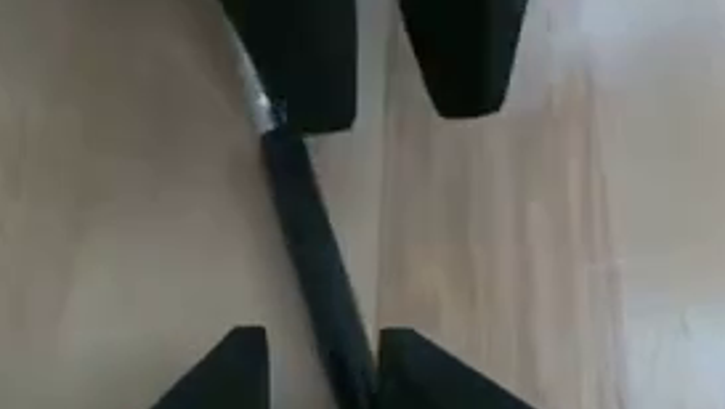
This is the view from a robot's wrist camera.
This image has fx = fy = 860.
Query: Report the depth difference of the spot at pixel (628, 41) with respect to the spot at pixel (54, 211). Tell me briefly.
Result: Roughly 8 centimetres farther from the camera.
Query: Estimate depth: the spot at pixel (389, 59). Tell me briefly.
Result: It's roughly 16 centimetres from the lens.
Query: How far off is the spot at pixel (391, 62) from whoever took this picture? Tell me briefly.
Result: Roughly 16 centimetres.
Query: depth of the spot at pixel (216, 179)
Tell me briefly.
Result: The camera is 13 centimetres from the spot at pixel (216, 179).
